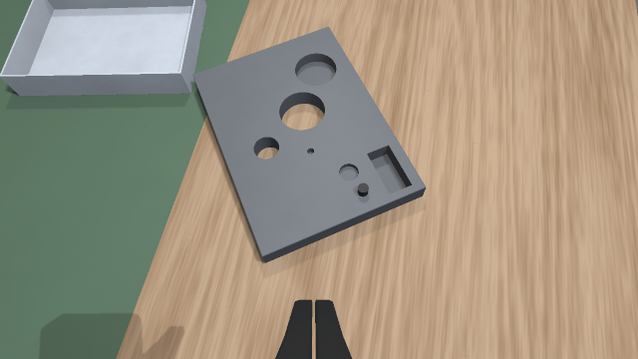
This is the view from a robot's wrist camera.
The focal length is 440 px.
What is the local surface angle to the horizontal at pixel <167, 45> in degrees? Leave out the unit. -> 0
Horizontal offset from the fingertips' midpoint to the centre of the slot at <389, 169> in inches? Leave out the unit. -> 6.6
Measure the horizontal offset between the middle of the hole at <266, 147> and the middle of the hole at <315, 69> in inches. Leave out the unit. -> 3.9
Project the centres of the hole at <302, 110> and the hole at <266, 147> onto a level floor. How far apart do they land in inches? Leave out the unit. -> 2.0
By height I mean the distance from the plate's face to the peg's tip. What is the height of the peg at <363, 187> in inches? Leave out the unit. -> 0.3
